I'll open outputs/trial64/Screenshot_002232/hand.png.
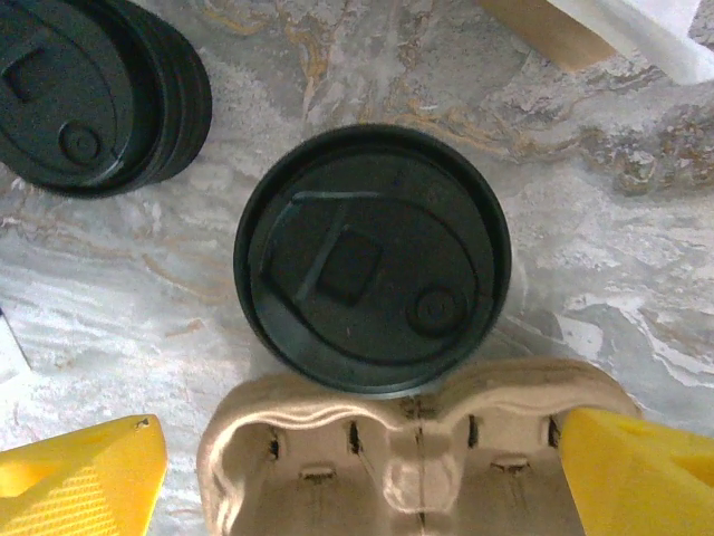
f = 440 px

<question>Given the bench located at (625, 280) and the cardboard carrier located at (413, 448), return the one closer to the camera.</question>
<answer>The cardboard carrier.</answer>
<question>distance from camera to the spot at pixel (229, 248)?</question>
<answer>Roughly 0.250 metres.</answer>
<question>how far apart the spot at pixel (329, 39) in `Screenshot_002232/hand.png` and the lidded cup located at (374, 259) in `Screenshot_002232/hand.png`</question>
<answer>Roughly 0.154 metres.</answer>
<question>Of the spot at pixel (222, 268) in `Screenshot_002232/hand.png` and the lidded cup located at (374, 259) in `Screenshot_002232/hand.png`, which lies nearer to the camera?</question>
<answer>The lidded cup located at (374, 259) in `Screenshot_002232/hand.png`.</answer>
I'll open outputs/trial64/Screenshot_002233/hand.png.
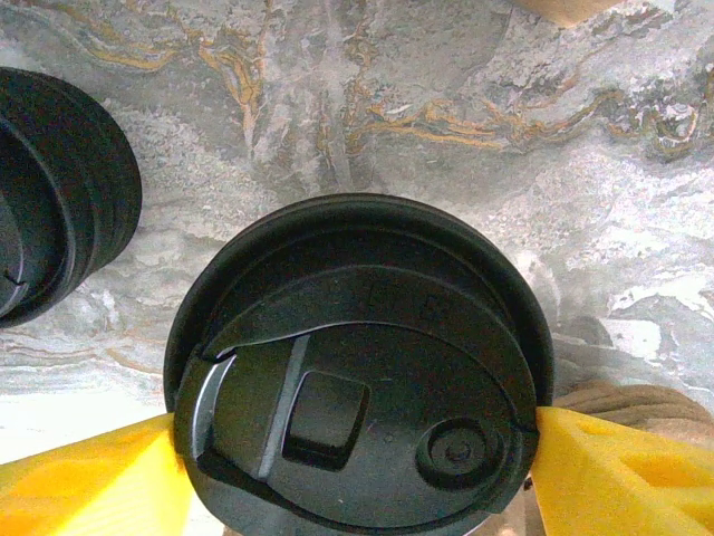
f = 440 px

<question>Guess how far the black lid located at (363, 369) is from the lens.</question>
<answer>Roughly 0.084 metres.</answer>
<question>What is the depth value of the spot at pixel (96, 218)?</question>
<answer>Roughly 0.157 metres.</answer>
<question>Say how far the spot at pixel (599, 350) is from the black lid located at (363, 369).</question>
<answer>Roughly 0.181 metres.</answer>
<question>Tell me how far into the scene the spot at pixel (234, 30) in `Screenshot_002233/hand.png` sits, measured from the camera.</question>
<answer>Roughly 0.175 metres.</answer>
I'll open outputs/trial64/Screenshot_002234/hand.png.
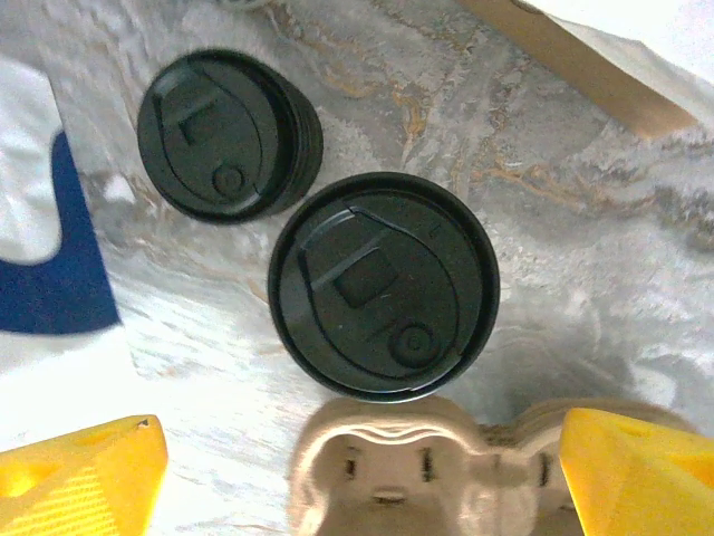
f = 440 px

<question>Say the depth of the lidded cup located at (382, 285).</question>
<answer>Roughly 0.151 metres.</answer>
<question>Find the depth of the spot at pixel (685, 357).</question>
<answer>Roughly 0.261 metres.</answer>
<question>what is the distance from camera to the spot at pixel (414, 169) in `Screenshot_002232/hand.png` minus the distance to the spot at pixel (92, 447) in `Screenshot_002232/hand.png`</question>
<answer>Roughly 0.045 metres.</answer>
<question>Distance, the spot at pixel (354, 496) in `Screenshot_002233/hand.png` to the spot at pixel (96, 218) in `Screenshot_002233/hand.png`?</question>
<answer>Roughly 0.132 metres.</answer>
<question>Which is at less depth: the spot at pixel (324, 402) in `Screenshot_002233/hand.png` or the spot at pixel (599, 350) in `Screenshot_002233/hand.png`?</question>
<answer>The spot at pixel (324, 402) in `Screenshot_002233/hand.png`.</answer>
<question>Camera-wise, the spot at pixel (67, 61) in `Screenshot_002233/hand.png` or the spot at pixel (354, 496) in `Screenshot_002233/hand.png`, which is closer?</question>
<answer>The spot at pixel (354, 496) in `Screenshot_002233/hand.png`.</answer>
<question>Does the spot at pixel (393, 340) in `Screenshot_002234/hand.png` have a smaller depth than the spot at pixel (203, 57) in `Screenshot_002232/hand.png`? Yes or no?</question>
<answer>Yes.</answer>
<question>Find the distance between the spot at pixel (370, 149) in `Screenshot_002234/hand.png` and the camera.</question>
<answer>Roughly 0.269 metres.</answer>
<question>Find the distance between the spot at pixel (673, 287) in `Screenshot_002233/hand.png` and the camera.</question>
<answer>Roughly 0.208 metres.</answer>
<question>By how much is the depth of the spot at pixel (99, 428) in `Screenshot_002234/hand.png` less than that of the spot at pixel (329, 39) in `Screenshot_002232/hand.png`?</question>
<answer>0.140 metres.</answer>
